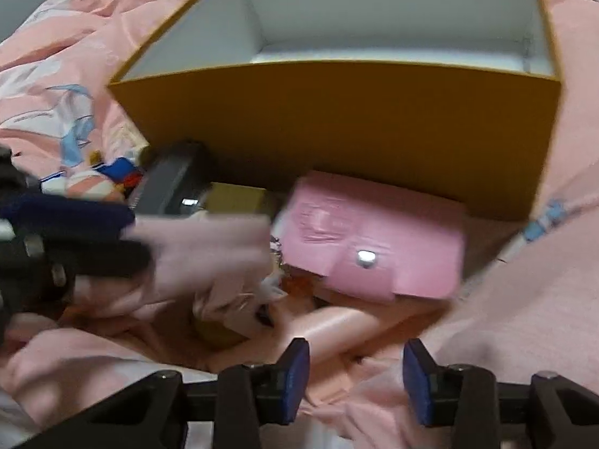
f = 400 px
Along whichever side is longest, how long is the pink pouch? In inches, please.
4.3
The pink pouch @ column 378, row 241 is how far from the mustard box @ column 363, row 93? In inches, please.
3.3
